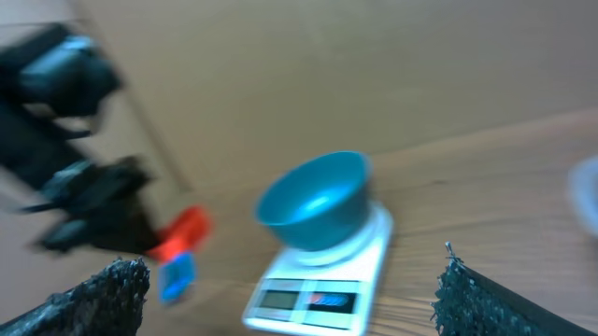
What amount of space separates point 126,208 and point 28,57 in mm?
147

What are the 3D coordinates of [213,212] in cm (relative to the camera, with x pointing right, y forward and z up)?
(-22.0, 80.4, -12.2)

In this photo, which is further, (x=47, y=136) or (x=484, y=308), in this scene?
(x=47, y=136)

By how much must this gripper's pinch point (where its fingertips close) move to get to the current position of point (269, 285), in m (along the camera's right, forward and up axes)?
(-0.035, 0.303, -0.121)

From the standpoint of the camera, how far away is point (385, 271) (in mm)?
357

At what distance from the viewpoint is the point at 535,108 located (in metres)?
0.491

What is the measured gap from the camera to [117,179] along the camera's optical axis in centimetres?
26.6

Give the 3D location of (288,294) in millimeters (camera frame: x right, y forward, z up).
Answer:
(-10, 368, -156)

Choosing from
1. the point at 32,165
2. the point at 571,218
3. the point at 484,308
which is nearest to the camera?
the point at 484,308

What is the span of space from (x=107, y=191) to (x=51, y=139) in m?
0.063

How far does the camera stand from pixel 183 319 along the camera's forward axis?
45.0cm

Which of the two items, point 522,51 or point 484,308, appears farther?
point 522,51

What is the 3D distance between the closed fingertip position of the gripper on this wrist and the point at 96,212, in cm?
23.8

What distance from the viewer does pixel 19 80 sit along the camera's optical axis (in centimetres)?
24.5

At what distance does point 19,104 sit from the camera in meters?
0.248

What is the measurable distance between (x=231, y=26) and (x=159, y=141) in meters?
0.524

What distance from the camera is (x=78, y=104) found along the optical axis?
10.33 inches

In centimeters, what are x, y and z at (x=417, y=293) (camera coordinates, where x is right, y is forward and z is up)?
(12.4, 31.1, -13.1)

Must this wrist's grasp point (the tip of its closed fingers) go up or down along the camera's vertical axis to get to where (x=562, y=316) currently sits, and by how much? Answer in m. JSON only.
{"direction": "down", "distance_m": 0.082}

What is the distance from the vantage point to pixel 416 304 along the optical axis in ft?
0.983

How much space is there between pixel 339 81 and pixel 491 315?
596 millimetres

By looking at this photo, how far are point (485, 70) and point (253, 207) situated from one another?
53.2cm

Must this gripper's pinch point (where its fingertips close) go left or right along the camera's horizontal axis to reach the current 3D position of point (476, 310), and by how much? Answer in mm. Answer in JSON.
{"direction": "right", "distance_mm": 48}

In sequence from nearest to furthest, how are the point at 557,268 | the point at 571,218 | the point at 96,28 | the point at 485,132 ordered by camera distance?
the point at 557,268 → the point at 571,218 → the point at 485,132 → the point at 96,28

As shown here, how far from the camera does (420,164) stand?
1.766 feet

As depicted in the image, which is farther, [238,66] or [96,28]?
[96,28]

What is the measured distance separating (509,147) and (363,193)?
27.4 cm
